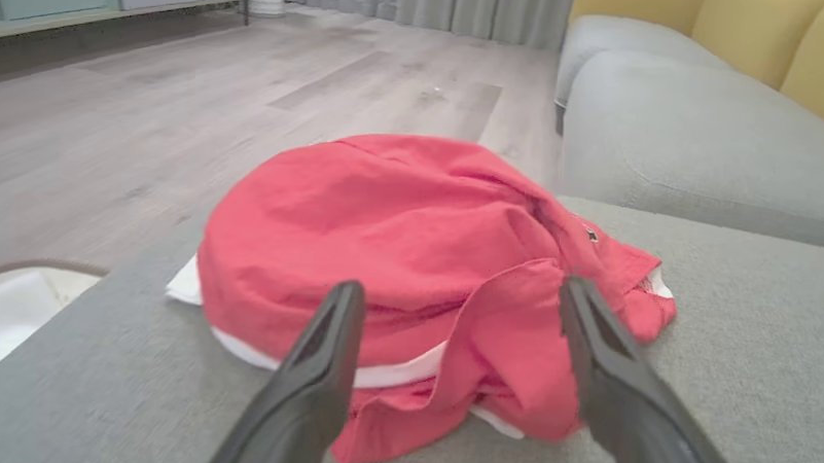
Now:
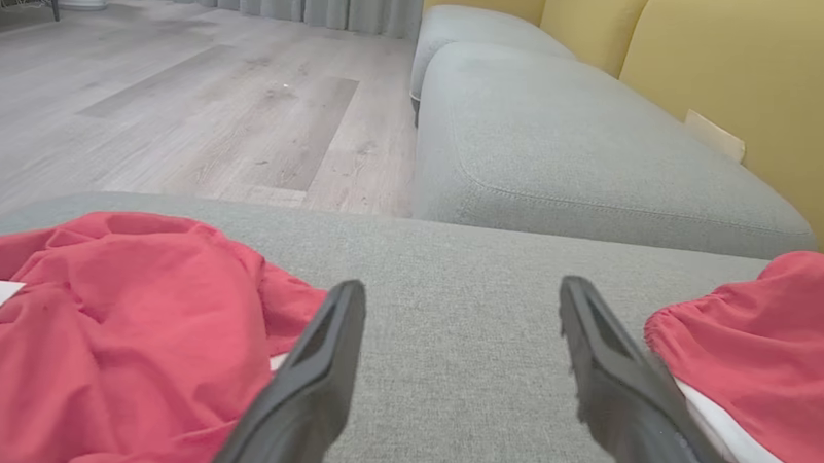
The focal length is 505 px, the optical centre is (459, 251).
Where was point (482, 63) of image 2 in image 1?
[639, 71]
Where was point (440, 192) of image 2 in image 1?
[603, 186]
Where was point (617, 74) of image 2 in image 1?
[779, 87]
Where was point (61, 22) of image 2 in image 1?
[249, 26]
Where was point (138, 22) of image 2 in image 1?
[310, 28]
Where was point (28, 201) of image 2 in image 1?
[234, 173]
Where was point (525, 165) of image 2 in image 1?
[690, 165]
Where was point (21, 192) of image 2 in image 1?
[228, 166]
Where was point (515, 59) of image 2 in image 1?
[672, 68]
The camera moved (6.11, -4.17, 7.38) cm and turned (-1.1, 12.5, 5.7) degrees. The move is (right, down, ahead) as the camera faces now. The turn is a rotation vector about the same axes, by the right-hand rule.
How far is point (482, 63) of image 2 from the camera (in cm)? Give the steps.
Match in image 1: (639, 71)
Lens distortion: small
Corrected for the turn = (639, 71) rotated by (1.1, -12.5, -5.7) degrees = (505, 58)
Disparity in x = 505 - 482 = 23 px
Pixels from centre = 505 - 459 = 46 px
Depth = (focal length * move right - pixels from centre * move ahead) / disparity = (505 * 6.11 - 46 * 7.38) / 23 = (3085.55 - 339.48) / 23 = 2746.07 / 23 = 119.4 cm
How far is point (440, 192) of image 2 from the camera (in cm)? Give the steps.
Match in image 1: (603, 186)
Lens distortion: small
Corrected for the turn = (603, 186) rotated by (1.1, -12.5, -5.7) degrees = (482, 170)
Disparity in x = 482 - 440 = 42 px
Pixels from centre = 482 - 459 = 23 px
Depth = (focal length * move right - pixels from centre * move ahead) / disparity = (505 * 6.11 - 23 * 7.38) / 42 = (3085.55 - 169.74) / 42 = 2915.81 / 42 = 69.4 cm
